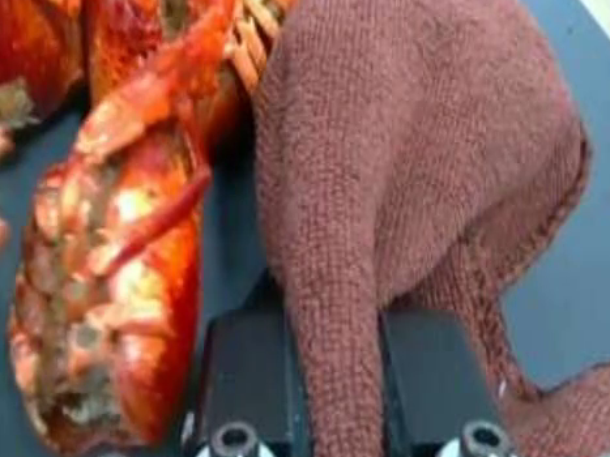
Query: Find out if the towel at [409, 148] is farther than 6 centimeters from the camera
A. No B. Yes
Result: B
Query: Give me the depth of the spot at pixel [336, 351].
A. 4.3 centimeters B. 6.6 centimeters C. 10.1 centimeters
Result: C
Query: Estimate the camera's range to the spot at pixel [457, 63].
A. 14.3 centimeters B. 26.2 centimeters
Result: A
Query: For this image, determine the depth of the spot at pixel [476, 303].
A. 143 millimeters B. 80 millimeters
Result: A
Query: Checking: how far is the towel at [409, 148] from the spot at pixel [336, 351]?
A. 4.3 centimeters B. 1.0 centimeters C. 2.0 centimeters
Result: A
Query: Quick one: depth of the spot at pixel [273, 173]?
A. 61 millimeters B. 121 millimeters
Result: B
